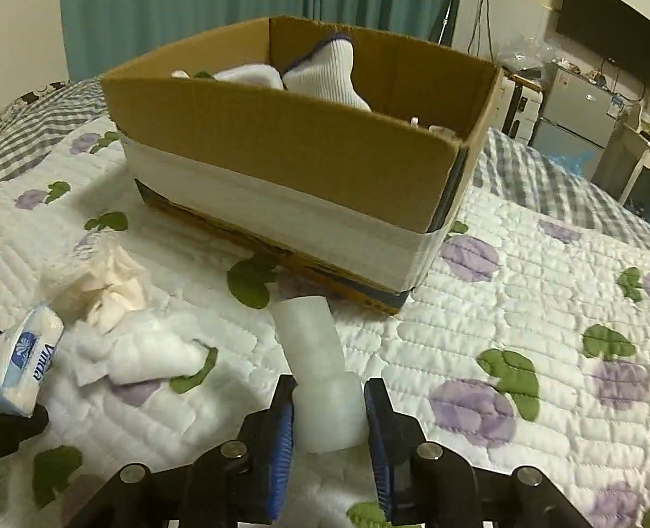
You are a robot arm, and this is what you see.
Q1. How far is the crumpled white cloth @ (152, 354) away from the spot at (319, 114) in centimetres?
A1. 12.1 centimeters

Q2. How far away from the viewer does the cardboard box @ (288, 152) sit in centimetres?
A2. 13.3 centimeters

Q3. The white foam-like roll @ (321, 370) or the crumpled white cloth @ (152, 354), which one's closer?
A3. the white foam-like roll

Q4. Measure how far the white foam-like roll @ (321, 370) and the cardboard box @ (288, 152) are from each other. (in centimetres)
A4. 8.6 centimeters

Q5. How far into the scene is the spot at (319, 114), counting from the camera in centimetres?
A5. 11.4 centimeters

Q6. how far is the spot at (529, 350) from the spot at (177, 213) in real life
(in centimetres)
A6. 24.4 centimeters

Q7. please estimate depth for the spot at (499, 304)
(in centimetres)
A7. 19.5 centimeters

